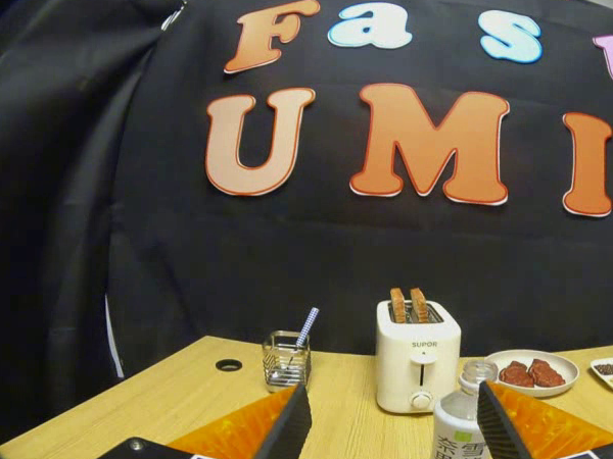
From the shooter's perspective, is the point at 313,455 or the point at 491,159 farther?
the point at 491,159

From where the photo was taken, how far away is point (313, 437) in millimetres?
326

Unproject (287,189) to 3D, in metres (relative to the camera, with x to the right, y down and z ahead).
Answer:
(-0.044, -0.101, 0.738)

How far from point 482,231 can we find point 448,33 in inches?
24.59

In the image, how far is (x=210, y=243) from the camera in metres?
0.79

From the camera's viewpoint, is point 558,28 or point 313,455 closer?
point 313,455

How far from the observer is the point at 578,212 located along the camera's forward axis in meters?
0.58

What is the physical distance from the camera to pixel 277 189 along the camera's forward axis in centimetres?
74.5

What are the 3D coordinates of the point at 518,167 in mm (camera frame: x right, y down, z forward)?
(454, -168, 619)

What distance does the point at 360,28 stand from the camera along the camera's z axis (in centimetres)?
75.1

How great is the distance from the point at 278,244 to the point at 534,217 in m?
0.57

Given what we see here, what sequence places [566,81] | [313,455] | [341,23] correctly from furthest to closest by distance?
[341,23]
[566,81]
[313,455]

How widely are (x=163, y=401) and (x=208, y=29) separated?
1.12 metres

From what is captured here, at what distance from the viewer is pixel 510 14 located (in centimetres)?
66.5

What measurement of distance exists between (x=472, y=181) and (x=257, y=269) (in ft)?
1.72

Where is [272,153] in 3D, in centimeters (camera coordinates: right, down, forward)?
(-8.5, -19.8, 75.2)

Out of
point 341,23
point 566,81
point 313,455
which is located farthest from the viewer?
point 341,23

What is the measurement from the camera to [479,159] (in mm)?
636

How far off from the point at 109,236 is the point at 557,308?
116.0 centimetres

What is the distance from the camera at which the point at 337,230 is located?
2.312 feet

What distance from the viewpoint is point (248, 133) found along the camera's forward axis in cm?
77.8

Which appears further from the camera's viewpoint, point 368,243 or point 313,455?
point 368,243

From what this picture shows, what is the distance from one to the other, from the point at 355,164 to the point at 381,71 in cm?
28.7
